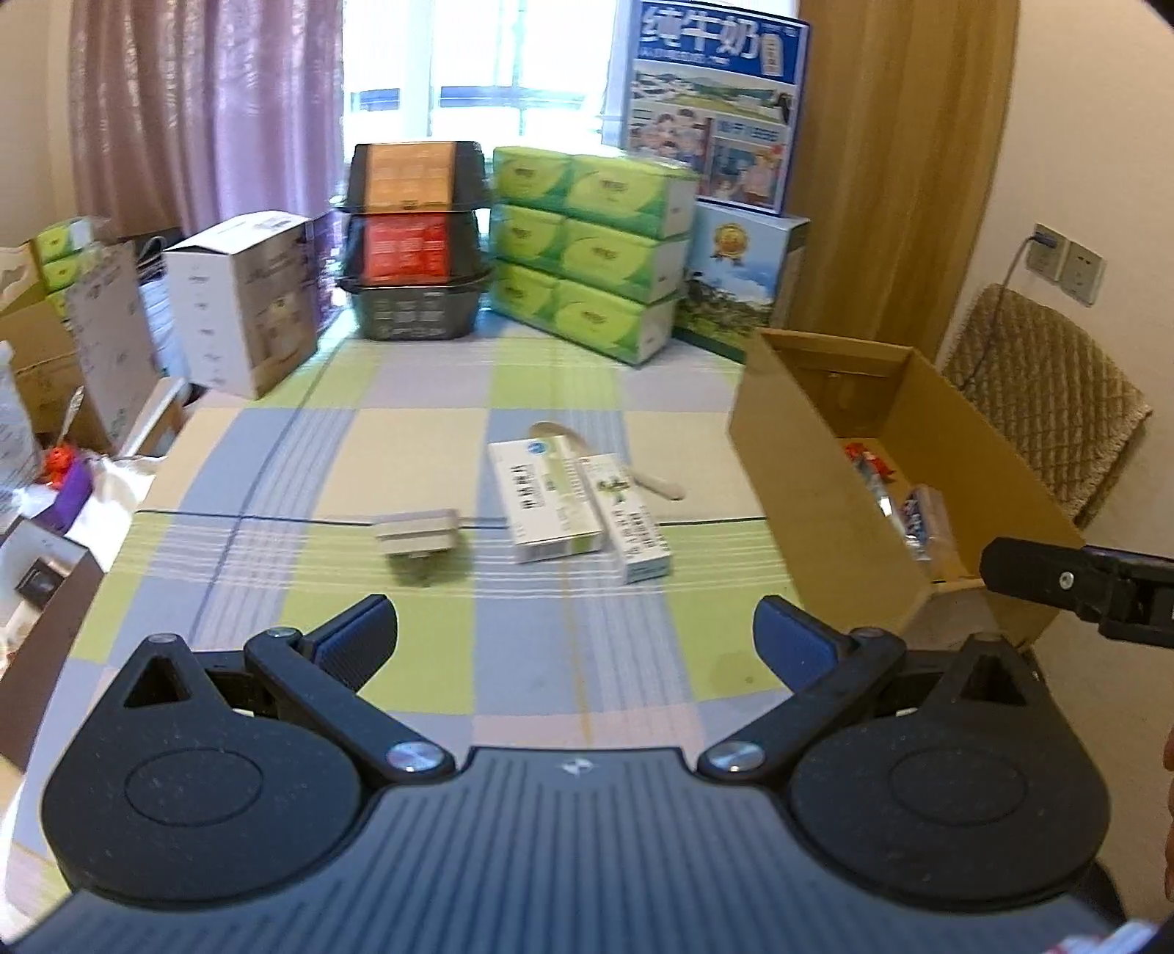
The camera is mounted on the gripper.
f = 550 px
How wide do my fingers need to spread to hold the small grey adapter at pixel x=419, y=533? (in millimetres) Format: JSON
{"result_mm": 32}
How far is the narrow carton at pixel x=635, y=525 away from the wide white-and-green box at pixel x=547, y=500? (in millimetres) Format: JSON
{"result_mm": 75}
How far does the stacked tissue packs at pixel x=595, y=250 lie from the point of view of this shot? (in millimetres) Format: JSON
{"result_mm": 623}
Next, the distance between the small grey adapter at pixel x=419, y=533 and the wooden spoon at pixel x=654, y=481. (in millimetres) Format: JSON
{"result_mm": 226}
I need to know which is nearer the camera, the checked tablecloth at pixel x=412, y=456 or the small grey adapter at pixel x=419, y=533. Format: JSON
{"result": "small grey adapter"}
